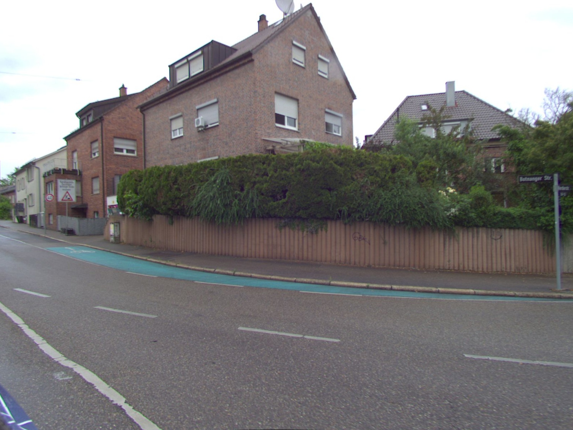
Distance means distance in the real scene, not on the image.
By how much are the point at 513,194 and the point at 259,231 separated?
632 inches

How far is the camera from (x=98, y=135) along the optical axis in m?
27.8

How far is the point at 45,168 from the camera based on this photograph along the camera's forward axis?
3142cm

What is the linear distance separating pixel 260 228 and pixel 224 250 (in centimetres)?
185

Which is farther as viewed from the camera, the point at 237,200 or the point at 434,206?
the point at 237,200

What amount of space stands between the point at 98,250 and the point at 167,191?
17.7 ft

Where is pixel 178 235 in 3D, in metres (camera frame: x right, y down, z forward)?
(-4.93, 0.91, 16.13)

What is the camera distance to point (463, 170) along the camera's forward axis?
72.6ft

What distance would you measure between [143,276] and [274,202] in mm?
5401

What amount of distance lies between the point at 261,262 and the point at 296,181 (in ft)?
10.6

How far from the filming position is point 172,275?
10.7m

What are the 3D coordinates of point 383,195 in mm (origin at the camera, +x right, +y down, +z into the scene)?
(3366, -675, 12480)

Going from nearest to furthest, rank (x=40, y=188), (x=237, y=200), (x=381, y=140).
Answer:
(x=237, y=200)
(x=381, y=140)
(x=40, y=188)

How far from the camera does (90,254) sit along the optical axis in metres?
15.9

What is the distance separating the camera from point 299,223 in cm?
1351

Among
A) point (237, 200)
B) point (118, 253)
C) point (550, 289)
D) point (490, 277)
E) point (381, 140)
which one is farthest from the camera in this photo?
point (381, 140)

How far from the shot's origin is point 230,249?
14.5 m

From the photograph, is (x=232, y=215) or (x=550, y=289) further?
(x=232, y=215)

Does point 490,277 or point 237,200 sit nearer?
point 490,277

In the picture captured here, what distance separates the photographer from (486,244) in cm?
1297

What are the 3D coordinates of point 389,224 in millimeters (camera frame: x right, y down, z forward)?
(3676, 321, 12856)

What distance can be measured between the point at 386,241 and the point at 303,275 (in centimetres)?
383

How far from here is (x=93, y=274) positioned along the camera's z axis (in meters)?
10.5
